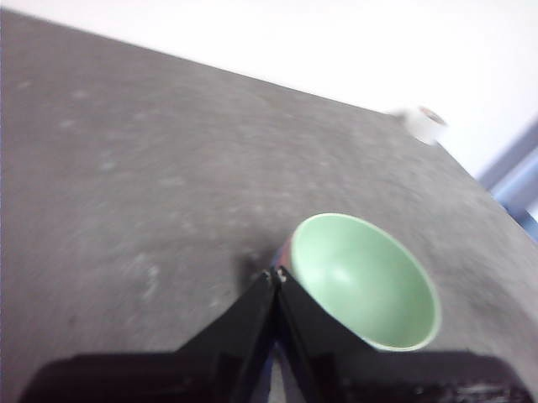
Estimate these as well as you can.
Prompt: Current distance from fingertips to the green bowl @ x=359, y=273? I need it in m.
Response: 0.320

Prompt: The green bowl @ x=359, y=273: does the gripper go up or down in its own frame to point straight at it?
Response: down

